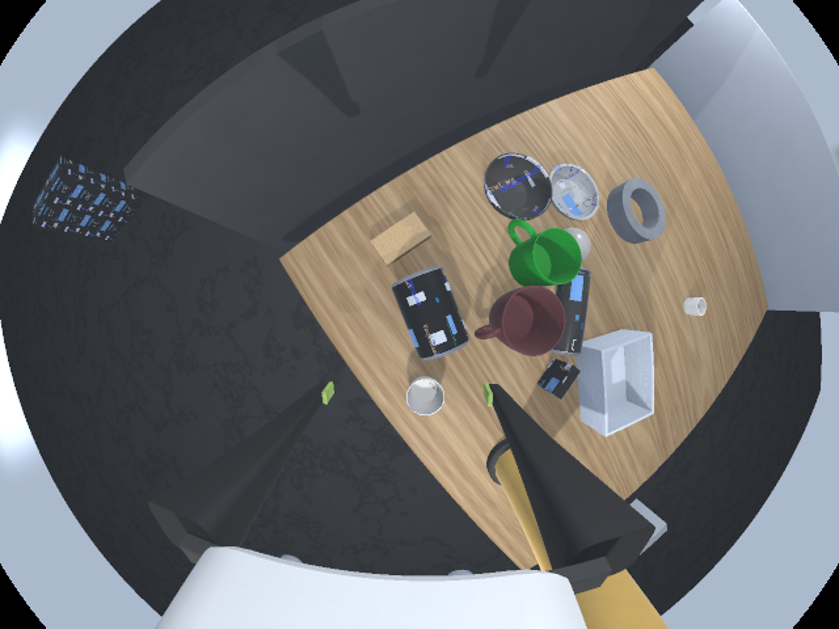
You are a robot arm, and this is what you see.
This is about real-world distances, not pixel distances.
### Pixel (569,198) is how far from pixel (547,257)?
118 mm.

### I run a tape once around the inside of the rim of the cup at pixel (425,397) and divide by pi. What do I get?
51 mm.

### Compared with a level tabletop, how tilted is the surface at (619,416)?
90 deg.

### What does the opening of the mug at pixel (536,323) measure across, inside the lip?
86 mm.

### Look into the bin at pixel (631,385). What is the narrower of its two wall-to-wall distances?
101 mm.

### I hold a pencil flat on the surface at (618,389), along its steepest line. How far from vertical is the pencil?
90 deg.

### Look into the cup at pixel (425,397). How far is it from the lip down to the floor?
37 mm.

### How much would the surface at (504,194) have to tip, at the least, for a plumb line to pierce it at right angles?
1 deg.

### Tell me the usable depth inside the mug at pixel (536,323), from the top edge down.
86 mm.

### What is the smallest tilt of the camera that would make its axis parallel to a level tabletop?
87 deg.

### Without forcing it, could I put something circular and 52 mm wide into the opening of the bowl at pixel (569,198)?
Yes.

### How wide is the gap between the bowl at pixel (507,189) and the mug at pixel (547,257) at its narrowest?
8 mm.

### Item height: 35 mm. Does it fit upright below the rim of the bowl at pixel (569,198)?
No.

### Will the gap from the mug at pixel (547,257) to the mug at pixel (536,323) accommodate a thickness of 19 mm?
No.

